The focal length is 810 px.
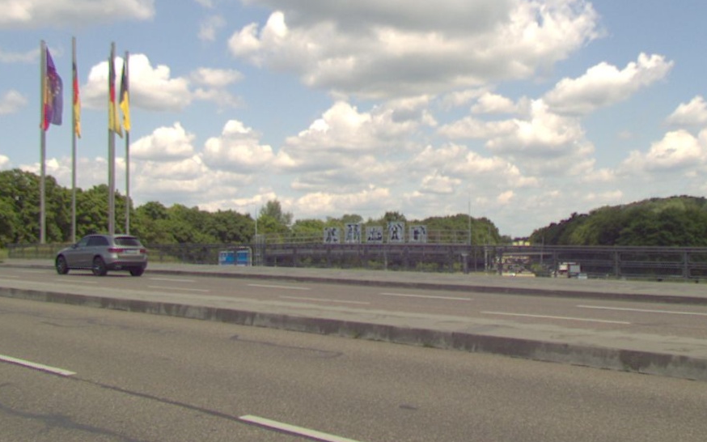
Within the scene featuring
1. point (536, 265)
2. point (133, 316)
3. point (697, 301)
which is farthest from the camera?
point (536, 265)

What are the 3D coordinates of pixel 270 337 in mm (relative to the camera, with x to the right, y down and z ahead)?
(-1099, 1507, 10814)

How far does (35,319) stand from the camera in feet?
45.3

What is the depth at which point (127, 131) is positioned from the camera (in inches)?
3113

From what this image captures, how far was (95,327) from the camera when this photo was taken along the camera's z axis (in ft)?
41.1

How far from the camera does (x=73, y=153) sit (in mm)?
74392

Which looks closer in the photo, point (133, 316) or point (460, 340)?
point (460, 340)

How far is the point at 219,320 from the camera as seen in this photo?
1245 cm

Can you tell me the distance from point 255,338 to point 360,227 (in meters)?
53.8

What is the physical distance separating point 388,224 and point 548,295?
41529 millimetres

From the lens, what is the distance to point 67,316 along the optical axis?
46.6ft

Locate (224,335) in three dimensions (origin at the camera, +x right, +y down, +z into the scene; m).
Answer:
(-1.75, 1.51, 11.00)

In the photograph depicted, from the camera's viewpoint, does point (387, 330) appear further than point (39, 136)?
No

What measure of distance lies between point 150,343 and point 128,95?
7392cm

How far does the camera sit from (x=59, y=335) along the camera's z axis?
11.7m

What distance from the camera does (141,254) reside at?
3072 cm

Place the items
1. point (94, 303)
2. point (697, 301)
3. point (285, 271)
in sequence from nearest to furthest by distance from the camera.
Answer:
point (94, 303) < point (697, 301) < point (285, 271)

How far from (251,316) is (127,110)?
71822mm

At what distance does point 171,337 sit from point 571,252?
18379 millimetres

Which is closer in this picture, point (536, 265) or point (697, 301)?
point (697, 301)

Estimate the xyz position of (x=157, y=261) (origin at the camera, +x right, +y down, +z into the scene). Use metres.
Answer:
(-7.53, 1.54, 31.30)

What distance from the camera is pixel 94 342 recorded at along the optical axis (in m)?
10.8

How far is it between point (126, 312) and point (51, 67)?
66870 millimetres
